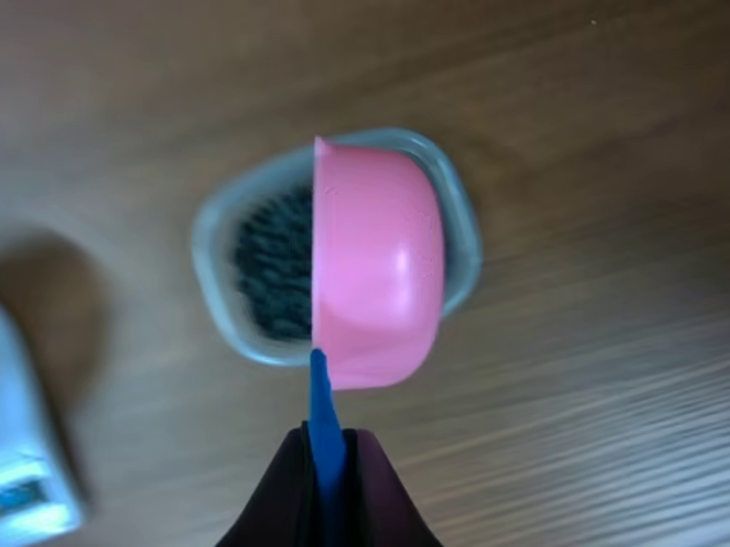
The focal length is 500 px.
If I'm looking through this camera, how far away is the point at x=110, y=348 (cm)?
Roughly 36 centimeters

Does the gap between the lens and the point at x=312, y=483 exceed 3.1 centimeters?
Yes

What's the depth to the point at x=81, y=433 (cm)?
Roughly 36 centimeters

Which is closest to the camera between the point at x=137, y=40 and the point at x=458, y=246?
The point at x=458, y=246

